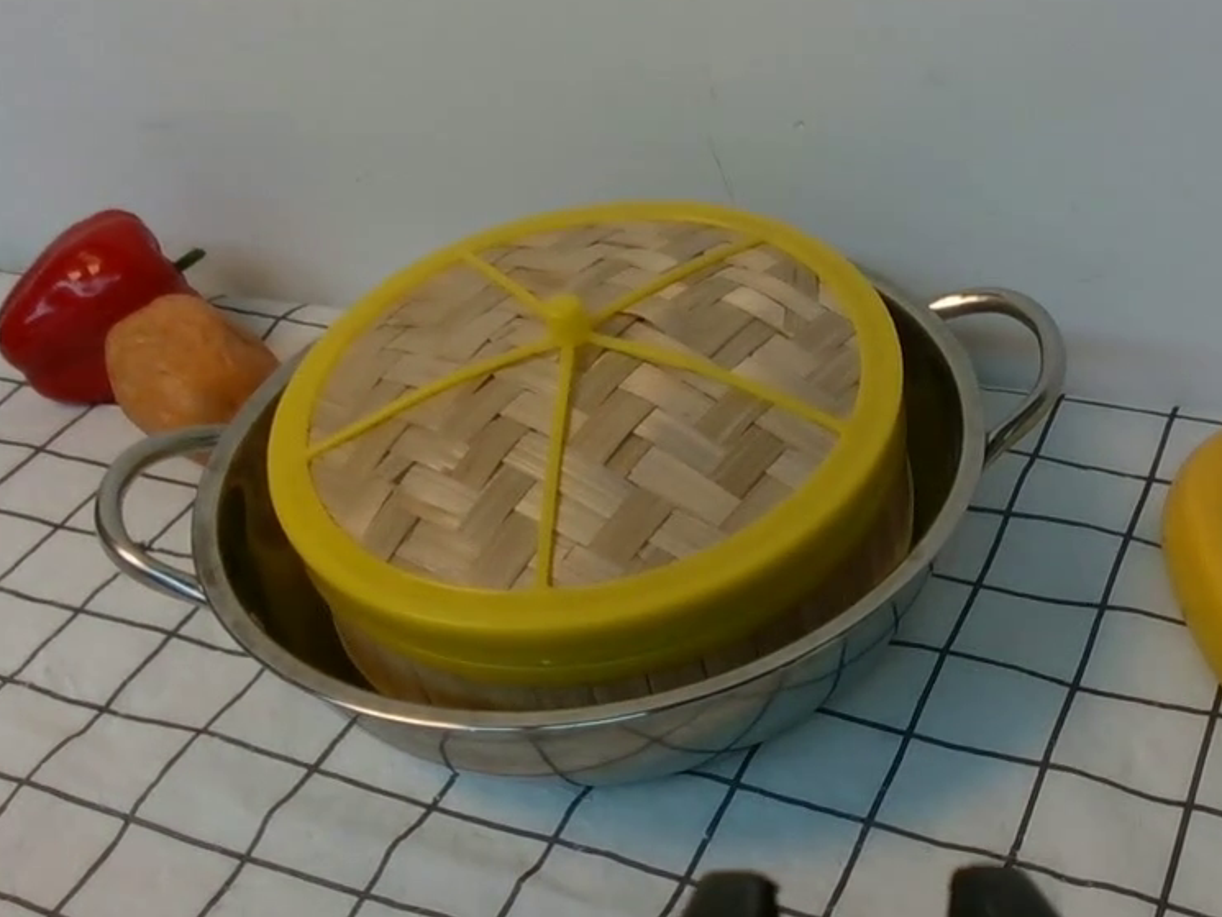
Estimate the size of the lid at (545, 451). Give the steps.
Physical span: about 21.5 cm
Edge pixels: (276, 509), (900, 376)
Apparent span = sqrt((900 - 276)^2 + (509 - 376)^2) = 638 px
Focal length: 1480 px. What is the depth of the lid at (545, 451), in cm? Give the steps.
Depth = focal length * physical span / apparent span = 1480 * 21.5 / 638 = 49.9 cm
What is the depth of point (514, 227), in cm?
58.6
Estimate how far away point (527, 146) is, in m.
0.65
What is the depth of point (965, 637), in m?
0.54
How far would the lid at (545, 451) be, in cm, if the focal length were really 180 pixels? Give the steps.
Depth = focal length * physical span / apparent span = 180 * 21.5 / 638 = 6.1 cm
